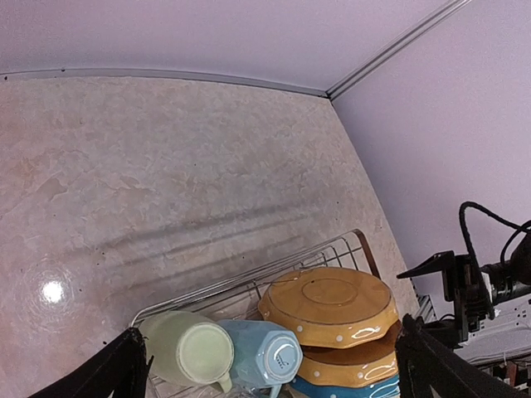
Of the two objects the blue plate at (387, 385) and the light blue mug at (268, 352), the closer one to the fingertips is the light blue mug.
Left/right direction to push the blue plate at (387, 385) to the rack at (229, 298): left.
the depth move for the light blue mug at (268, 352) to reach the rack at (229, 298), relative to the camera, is farther
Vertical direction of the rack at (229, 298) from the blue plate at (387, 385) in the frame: up
